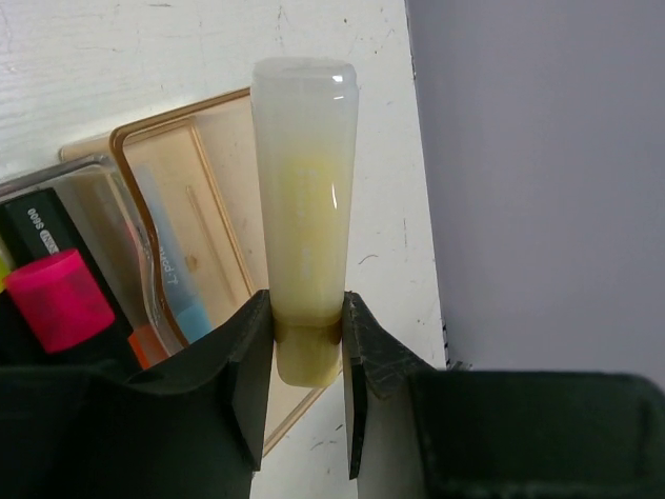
**which is deeper the spot at (49, 345) or the tan bin at (221, 197)**
tan bin at (221, 197)

**camera to the spot at (462, 220) distance pls
Answer in inches. Just the number.**
19

**Is it the spot at (247, 219) or the pale yellow stick at (305, 176) that's farther from the camera?**
spot at (247, 219)

**Guess how far the spot at (289, 56) is from the lens. Answer in inches. Just the number.**
11

**Range to the spot at (14, 16) (inches)? Just the number.**
6

